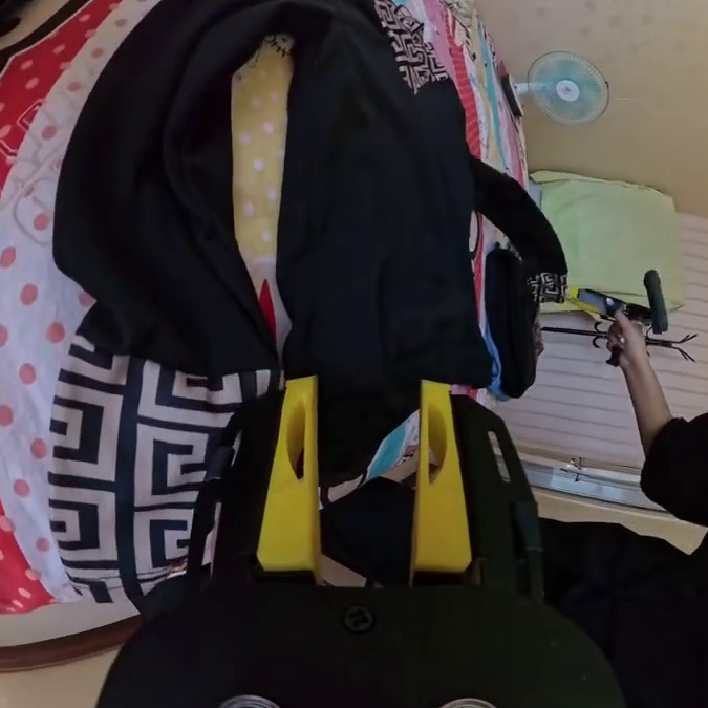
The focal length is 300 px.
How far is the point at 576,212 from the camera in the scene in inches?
71.37

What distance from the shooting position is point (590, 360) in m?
2.182

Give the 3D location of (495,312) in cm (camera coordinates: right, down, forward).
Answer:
(35.3, -11.2, 69.1)

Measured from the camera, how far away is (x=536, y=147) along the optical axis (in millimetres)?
1682

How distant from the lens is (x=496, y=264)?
2.235 ft

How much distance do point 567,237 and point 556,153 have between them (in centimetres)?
68.1

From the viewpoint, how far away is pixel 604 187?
166.9cm

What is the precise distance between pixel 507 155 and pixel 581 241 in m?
1.489

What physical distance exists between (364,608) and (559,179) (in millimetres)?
2869

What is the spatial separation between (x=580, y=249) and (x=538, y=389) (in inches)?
54.49

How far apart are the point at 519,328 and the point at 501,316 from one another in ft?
0.188

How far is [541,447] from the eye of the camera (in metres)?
2.512

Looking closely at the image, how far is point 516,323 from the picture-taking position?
0.680 m

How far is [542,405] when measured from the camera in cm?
251.4

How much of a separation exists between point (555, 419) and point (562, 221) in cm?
180.9

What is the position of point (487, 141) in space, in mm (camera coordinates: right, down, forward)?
(374, -640, 700)

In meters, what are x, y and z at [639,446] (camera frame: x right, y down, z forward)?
(2.598, 0.762, 1.820)

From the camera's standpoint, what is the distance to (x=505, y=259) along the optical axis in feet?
2.236
